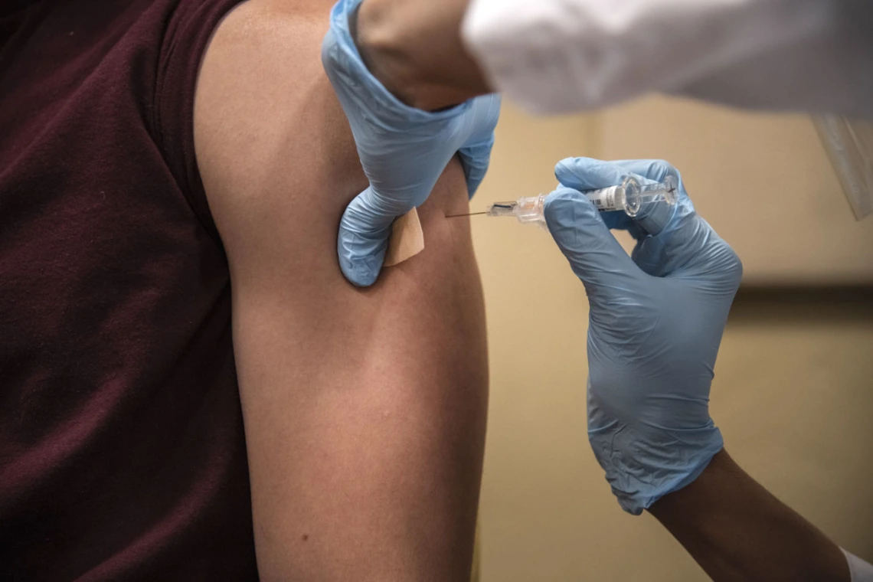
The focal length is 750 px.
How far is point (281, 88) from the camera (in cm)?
37.1
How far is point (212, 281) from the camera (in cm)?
38.4
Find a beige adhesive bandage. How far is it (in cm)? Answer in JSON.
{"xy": [404, 239], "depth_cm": 38.9}
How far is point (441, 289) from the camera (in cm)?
40.5
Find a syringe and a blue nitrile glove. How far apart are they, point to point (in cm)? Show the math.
Syringe: at (599, 199), depth ≈ 37.9 cm
Blue nitrile glove: at (647, 328), depth ≈ 36.9 cm
Gap across the image ≈ 6.8 cm
Depth gap = 37.9 − 36.9 = 1.0 cm
Total distance = √(gap across the image² + depth gap²) = √(6.8² + 1.0²) = 6.9 cm
